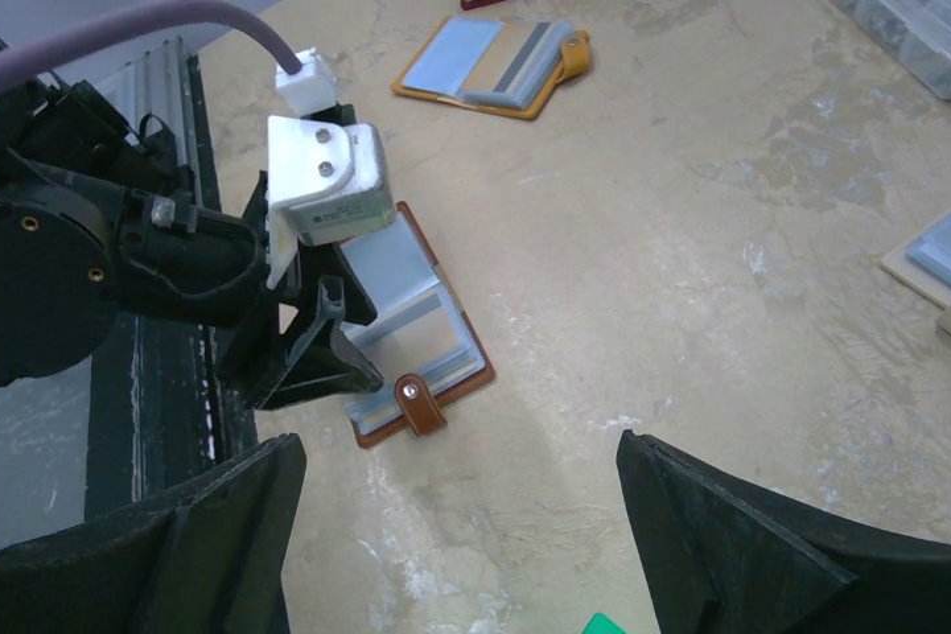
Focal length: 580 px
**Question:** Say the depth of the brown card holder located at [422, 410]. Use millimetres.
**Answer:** 357 mm

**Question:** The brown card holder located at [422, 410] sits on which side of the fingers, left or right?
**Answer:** Left

